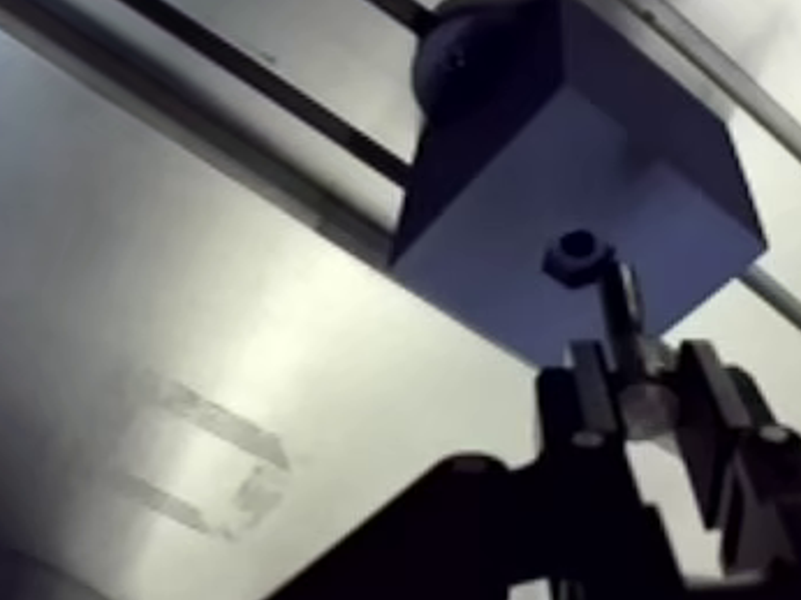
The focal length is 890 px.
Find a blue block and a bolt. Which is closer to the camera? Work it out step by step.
Blue block: pixel (549, 123), depth ≈ 21.2 cm
Bolt: pixel (623, 320), depth ≈ 18.8 cm
Comparison: 18.8 < 21.2
Closer to the camera: bolt
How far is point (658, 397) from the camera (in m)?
0.17
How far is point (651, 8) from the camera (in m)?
0.27
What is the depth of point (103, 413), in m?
0.38
